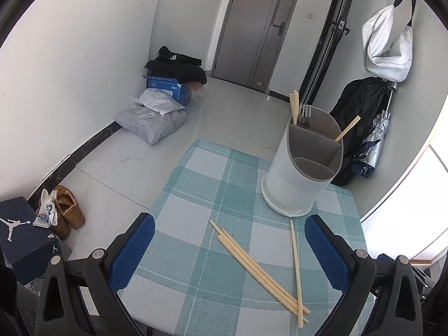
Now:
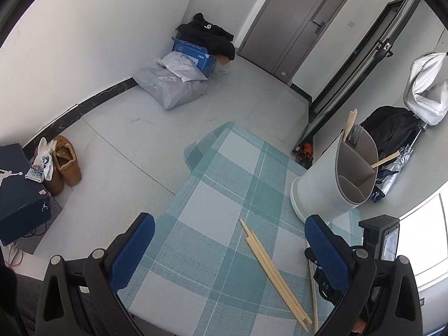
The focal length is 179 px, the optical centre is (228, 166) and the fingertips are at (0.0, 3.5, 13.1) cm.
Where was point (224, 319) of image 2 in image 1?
[205, 313]
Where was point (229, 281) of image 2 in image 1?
[205, 277]
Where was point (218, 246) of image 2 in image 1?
[191, 247]
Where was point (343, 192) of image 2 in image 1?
[303, 172]
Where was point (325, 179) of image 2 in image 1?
[286, 166]
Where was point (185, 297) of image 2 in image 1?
[164, 293]
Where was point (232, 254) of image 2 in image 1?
[205, 252]
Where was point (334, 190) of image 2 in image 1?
[294, 173]
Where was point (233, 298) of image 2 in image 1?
[212, 293]
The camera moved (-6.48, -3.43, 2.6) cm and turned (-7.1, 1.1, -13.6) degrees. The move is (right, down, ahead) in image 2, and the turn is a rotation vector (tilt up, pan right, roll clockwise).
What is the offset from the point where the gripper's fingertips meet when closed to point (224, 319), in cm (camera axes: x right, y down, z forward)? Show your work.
Same point in image 1: (205, 313)
Lens distortion: too large to triangulate
Depth by eye ≈ 15.3 cm
Right of the camera ≈ -0.5 cm
Down from the camera ≈ 17.9 cm
From the fingertips = (right, down, depth) - fingertips = (-0.5, 17.9, 15.3) - (0.0, 3.5, 13.1) = (-0.5, 14.4, 2.2) cm
Between the fingers? no
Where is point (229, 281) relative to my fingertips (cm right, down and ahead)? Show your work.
Same point in image 1: (205, 277)
Lens distortion: too large to triangulate
Depth by eye ≈ 18.7 cm
Right of the camera ≈ 0.1 cm
Down from the camera ≈ 14.1 cm
From the fingertips = (right, down, depth) - fingertips = (0.1, 14.1, 18.7) - (0.0, 3.5, 13.1) = (0.1, 10.6, 5.6) cm
Between the fingers? no
